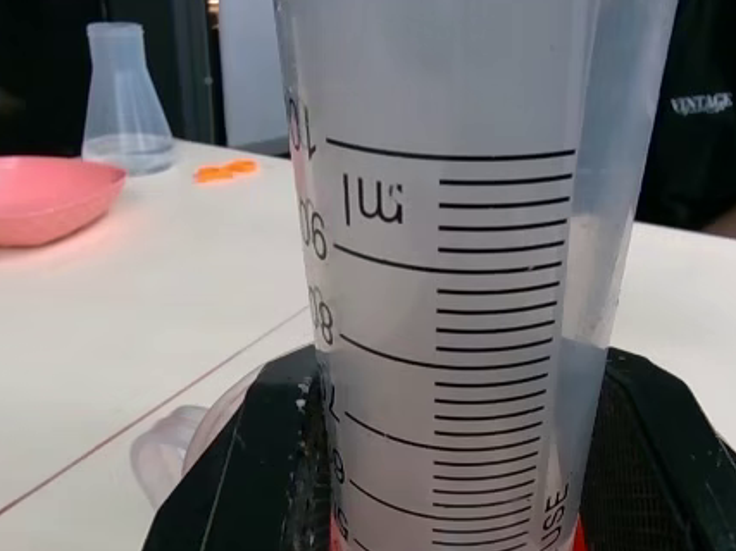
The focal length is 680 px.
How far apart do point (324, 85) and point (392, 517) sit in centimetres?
5.0

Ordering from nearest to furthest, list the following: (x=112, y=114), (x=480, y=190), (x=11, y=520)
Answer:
(x=480, y=190), (x=11, y=520), (x=112, y=114)

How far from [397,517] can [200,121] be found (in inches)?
45.13

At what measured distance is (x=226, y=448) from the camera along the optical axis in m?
0.072

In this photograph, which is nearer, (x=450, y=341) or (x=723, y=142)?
(x=450, y=341)

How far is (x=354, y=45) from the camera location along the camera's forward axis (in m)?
0.061

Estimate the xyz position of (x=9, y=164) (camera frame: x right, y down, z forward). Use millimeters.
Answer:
(-315, -98, 609)

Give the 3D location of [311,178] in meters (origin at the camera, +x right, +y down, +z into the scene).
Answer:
(-0.006, -0.010, 0.070)

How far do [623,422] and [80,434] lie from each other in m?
0.287

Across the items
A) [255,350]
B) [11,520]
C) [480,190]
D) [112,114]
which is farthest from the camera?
[112,114]

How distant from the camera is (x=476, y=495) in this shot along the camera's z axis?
0.247ft

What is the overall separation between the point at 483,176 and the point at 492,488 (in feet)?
0.118

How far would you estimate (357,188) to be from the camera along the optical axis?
65mm

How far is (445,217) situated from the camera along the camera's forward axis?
6.2 centimetres

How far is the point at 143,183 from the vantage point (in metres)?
0.686

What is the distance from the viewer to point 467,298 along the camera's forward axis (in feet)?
0.212

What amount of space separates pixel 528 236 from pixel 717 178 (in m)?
1.010

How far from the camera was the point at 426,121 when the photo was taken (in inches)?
2.36

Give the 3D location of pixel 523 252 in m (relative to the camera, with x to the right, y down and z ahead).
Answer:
(0.014, -0.002, 0.063)

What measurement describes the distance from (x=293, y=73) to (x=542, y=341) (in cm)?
3.6

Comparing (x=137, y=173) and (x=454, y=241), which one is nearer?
(x=454, y=241)

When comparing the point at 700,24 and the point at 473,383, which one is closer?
the point at 473,383

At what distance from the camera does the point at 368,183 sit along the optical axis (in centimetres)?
6.4
